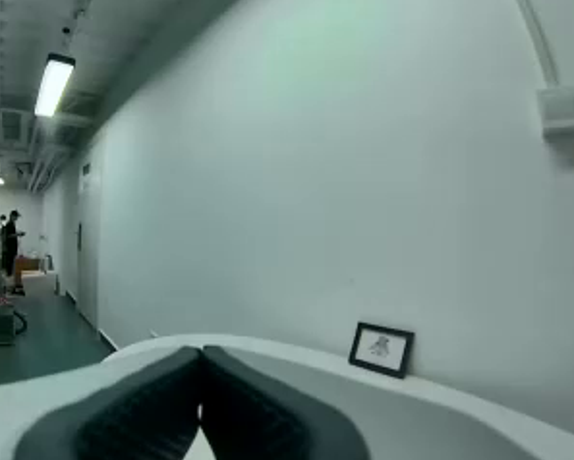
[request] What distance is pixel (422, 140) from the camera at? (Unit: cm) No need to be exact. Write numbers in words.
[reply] Seventy-three centimetres.
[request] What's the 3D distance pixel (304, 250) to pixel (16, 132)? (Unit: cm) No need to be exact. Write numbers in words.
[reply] Four hundred eighteen centimetres.
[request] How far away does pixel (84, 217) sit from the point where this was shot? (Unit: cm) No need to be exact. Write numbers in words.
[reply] Two hundred eighty-three centimetres.
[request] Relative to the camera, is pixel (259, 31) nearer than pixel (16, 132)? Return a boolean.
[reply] True
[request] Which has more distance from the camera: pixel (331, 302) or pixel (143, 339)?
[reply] Pixel (143, 339).
